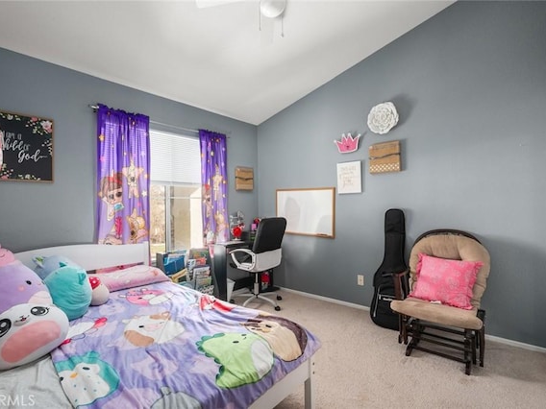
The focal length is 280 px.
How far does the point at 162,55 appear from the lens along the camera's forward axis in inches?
103

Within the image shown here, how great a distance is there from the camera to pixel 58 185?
8.07 feet

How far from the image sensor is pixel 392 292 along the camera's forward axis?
2.96 metres

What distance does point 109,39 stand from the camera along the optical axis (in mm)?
2294

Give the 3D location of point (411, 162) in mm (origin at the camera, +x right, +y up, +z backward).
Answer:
(1486, 450, -3057)

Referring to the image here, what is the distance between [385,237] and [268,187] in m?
1.90

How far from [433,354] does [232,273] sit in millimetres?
2524

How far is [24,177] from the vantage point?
226 centimetres

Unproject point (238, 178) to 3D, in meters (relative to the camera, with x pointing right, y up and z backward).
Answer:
(-0.51, 0.39, -4.10)

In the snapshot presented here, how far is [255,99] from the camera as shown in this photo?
374 cm

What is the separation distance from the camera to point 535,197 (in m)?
2.48

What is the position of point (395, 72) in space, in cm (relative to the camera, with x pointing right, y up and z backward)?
(135, 146, -314)

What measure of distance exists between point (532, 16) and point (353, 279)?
2994 millimetres

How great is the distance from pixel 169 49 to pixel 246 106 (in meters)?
1.44

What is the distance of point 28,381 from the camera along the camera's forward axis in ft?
3.67

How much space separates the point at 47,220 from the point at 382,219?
11.1ft

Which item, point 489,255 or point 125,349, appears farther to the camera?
point 489,255

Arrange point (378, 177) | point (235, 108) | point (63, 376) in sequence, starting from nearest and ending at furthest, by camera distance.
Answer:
point (63, 376) < point (378, 177) < point (235, 108)

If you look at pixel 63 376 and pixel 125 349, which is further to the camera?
pixel 125 349

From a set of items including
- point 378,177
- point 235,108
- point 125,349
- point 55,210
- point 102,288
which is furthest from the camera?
point 235,108

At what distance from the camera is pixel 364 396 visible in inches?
74.4

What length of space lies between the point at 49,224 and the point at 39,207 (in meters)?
0.16

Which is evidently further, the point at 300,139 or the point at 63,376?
the point at 300,139
